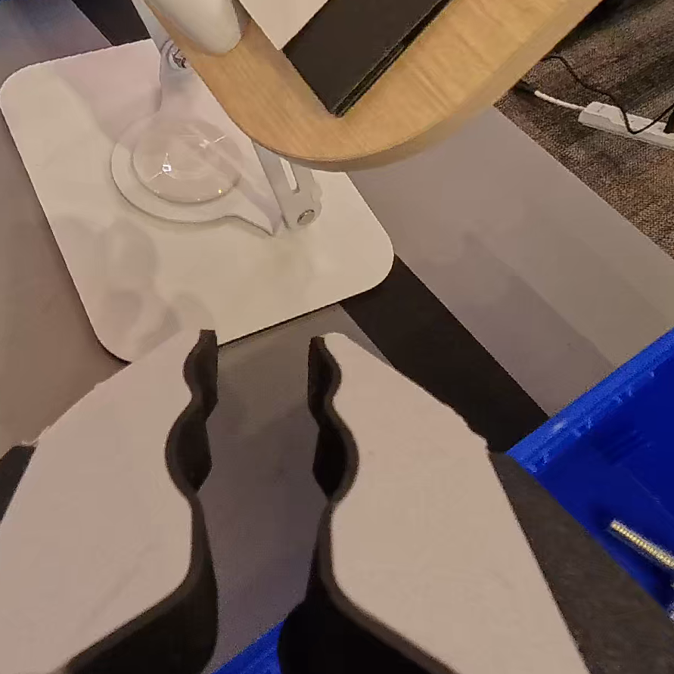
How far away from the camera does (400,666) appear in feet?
0.209

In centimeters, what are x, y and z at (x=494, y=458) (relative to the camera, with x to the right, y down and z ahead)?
(2.3, 1.9, 9.4)

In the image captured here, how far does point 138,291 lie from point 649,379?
0.238m

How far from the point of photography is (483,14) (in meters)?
0.136

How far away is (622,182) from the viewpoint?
1.538 m

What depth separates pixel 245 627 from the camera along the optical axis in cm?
23.7

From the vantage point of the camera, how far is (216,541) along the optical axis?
253 millimetres

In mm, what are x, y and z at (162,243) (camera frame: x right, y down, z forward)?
(-96, -49, 324)

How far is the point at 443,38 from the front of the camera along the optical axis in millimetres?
140

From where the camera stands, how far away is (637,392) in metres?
0.284

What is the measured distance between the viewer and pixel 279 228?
0.336 meters

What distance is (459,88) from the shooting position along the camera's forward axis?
13.8 centimetres

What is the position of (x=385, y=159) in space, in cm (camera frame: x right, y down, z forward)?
(1.0, -4.0, 15.0)

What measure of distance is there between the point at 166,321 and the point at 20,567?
0.240 metres
